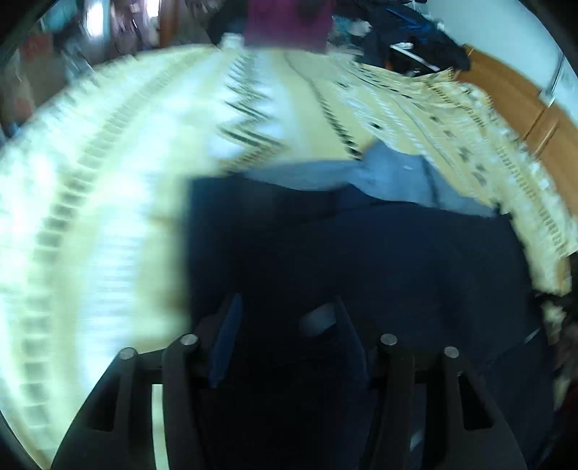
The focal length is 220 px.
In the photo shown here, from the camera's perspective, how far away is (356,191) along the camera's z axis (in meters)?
0.23

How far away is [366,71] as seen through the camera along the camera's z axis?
659 mm

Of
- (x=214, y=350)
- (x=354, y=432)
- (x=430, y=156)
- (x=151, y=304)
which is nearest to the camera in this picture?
(x=214, y=350)

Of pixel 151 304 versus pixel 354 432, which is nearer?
pixel 354 432

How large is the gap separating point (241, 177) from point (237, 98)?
0.25 m

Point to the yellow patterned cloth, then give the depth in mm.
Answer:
[108,181], 188 mm

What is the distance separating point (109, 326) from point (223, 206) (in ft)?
0.46

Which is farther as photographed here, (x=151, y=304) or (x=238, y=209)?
(x=238, y=209)

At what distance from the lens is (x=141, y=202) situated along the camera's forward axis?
7.17 inches

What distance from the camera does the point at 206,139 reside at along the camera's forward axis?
0.25 metres

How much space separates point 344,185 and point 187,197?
0.539 ft

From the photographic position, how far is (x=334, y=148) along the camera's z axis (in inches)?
11.56

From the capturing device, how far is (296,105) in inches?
14.13

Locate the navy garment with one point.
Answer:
[361,260]

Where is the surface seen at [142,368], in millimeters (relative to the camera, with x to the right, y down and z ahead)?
(-55, 46, 63)

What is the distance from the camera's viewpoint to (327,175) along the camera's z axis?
0.24 m

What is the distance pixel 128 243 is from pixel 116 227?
0.088ft

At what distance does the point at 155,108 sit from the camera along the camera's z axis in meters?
0.29

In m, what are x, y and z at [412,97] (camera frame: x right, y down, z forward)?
(0.460, -0.555, 0.593)
